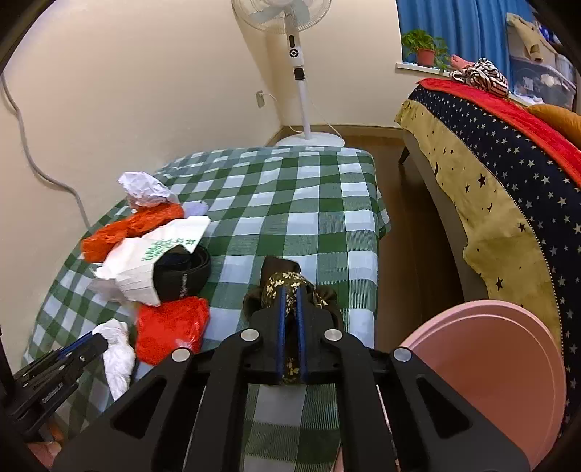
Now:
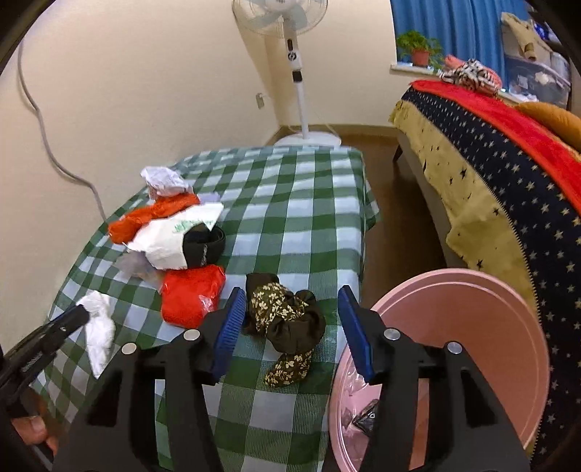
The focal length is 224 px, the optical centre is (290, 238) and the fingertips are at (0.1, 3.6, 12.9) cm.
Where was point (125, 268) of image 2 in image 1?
[101, 290]
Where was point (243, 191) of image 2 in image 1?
[235, 200]
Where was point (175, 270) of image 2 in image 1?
[148, 305]
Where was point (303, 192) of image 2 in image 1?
[307, 203]
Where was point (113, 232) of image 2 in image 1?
[86, 249]
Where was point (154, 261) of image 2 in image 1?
[125, 291]
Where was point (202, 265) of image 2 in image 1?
[181, 297]
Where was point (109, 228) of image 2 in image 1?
[83, 244]
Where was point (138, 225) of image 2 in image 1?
[109, 245]
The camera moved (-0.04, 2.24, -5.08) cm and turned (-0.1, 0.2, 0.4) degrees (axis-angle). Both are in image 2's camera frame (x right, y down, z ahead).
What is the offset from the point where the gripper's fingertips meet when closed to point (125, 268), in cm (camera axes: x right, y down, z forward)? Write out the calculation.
Match in image 1: (101, 290)
Lens distortion: too large to triangulate
Estimated depth: about 22.6 cm
Right of the camera: about -21.0 cm
Down from the camera: about 3.8 cm
From the fingertips = (right, down, depth) - fingertips = (-21.0, 3.8, 22.6) - (0.1, 3.6, 12.9) = (-21.1, 0.2, 9.7) cm
If I closed now, would that point be between the fingertips? no
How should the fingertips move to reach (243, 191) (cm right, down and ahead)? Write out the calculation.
Match in image 1: (235, 200)
Lens distortion: small
Corrected for the turn = (235, 200) rotated by (0.1, -0.2, -0.4) degrees = (234, 200)
Disparity in x = 234 - 243 = -9 px, too small to triangulate
Estimated depth: about 35.2 cm
Right of the camera: about -7.6 cm
Down from the camera: about -7.6 cm
From the fingertips = (right, down, depth) - fingertips = (-7.6, -7.6, 35.2) - (0.1, 3.6, 12.9) = (-7.7, -11.2, 22.3) cm
If I closed now, would that point be between the fingertips? no
